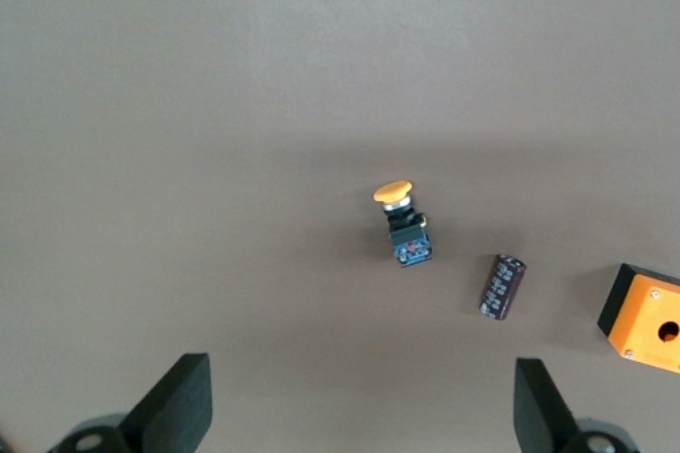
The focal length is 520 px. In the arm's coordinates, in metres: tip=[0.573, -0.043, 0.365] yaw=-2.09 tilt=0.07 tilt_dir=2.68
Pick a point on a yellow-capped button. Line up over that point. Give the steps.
Yellow-capped button: at (393, 192)
Spot straight below the gripper: (385, 175)
Offset right in the picture ≈ 0.008 m
Offset up in the picture ≈ -0.013 m
Picture right, in the arm's axes = (cos(yaw), sin(yaw)) = (cos(-2.09), sin(-2.09)) = (-0.496, -0.868)
Picture up, in the arm's axes = (-sin(yaw), cos(yaw)) = (0.868, -0.496)
Move = offset right * picture right + offset up * picture up = 0.008 * (-0.496, -0.868) + (-0.013) * (0.868, -0.496) = (-0.015, 0.000) m
Goal = tip + move = (0.573, -0.043) + (-0.015, 0.000) = (0.558, -0.043) m
Distance to move = sqrt((-0.015)^2 + 0.000^2) = 0.015 m
Lined up already (within 0.02 m)? 0.015 < 0.02, so yes
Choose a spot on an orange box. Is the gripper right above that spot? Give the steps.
Orange box: at (656, 319)
Spot straight below the gripper: (385, 175)
Offset right in the picture ≈ 0.259 m
Offset up in the picture ≈ -0.135 m
Picture right, in the arm's axes = (cos(yaw), sin(yaw)) = (cos(-2.09), sin(-2.09)) = (-0.496, -0.868)
Picture up, in the arm's axes = (-sin(yaw), cos(yaw)) = (0.868, -0.496)
Move = offset right * picture right + offset up * picture up = 0.259 * (-0.496, -0.868) + (-0.135) * (0.868, -0.496) = (-0.246, -0.158) m
Goal = tip + move = (0.573, -0.043) + (-0.246, -0.158) = (0.327, -0.201) m
Distance to move = sqrt((-0.246)^2 + (-0.158)^2) = 0.292 m
Lined up (within 0.02 m)? 0.292 >= 0.02, so no
